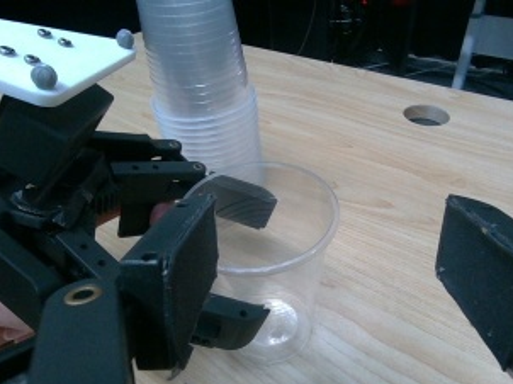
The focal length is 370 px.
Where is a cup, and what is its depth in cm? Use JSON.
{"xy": [272, 245], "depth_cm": 21.1}
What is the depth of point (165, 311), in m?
0.069
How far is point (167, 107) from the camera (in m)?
0.232
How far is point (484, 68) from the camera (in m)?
1.923
